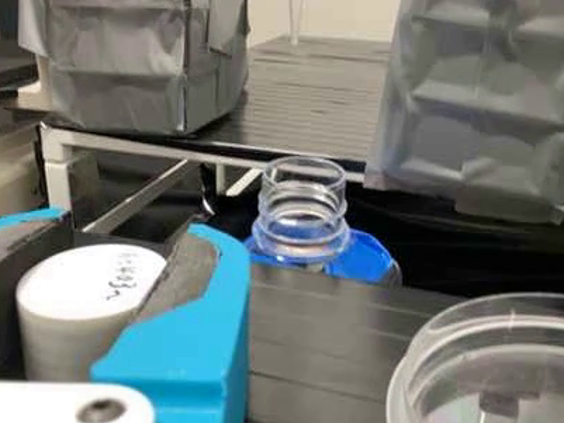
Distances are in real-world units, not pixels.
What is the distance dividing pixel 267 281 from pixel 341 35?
0.773 metres

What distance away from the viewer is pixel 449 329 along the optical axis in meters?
0.168

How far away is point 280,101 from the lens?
0.462 metres

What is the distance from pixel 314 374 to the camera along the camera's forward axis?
0.169m

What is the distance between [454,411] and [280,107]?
12.51 inches

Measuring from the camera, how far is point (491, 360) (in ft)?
0.567

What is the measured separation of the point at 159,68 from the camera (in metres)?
0.342

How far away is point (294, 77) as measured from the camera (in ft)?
1.808

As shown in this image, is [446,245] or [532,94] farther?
[446,245]

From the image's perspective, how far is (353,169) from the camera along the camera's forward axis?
1.103 feet

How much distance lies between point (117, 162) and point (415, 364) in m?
0.440

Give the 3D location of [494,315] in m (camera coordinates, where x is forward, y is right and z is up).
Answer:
(0.175, 0.061, -0.030)

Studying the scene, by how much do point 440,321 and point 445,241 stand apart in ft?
1.387

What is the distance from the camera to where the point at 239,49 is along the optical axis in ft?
1.344

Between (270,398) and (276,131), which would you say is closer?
(270,398)

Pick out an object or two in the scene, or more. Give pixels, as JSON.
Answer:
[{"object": "white cap", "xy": [82, 302]}]

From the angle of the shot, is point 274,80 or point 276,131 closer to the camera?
point 276,131

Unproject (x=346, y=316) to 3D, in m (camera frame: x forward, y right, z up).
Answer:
(0.195, 0.021, -0.033)
